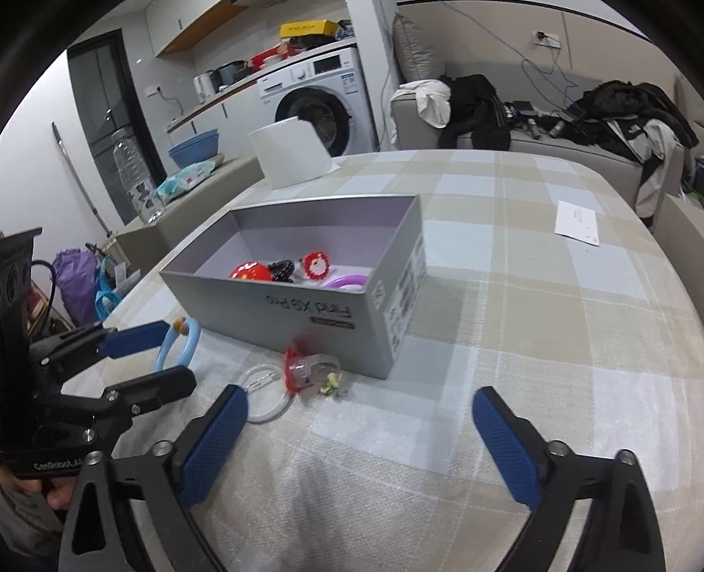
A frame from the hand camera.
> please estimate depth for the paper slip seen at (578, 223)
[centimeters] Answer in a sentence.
The z-distance from the camera to the paper slip seen at (578, 223) is 21.9 centimeters.
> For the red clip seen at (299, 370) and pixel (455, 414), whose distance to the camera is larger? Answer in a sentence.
Of the red clip seen at (299, 370) and pixel (455, 414), the more distant from the viewpoint is the red clip seen at (299, 370).
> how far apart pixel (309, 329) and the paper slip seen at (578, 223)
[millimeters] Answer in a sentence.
As the crow flies, pixel (309, 329) to the paper slip seen at (578, 223) is 283 millimeters.
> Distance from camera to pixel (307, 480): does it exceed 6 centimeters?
yes
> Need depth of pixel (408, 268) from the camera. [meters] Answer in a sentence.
From the viewpoint of this photo, pixel (408, 268) is 0.162 meters away.
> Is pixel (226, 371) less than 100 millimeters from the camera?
no
